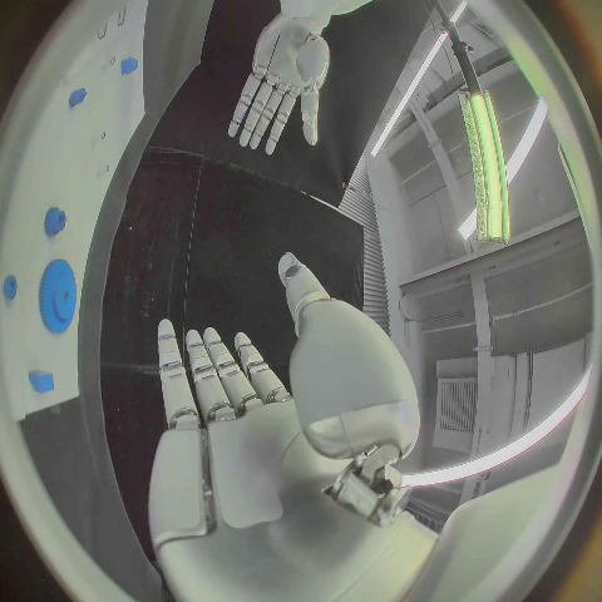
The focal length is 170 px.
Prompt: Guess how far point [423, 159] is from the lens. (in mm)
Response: approximately 1748mm

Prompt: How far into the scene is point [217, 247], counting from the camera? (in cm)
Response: approximately 67.4cm

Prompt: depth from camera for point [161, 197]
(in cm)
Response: approximately 54.4cm

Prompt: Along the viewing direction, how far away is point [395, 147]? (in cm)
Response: approximately 204.9cm

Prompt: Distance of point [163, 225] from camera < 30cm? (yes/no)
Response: no

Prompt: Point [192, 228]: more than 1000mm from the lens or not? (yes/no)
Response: no

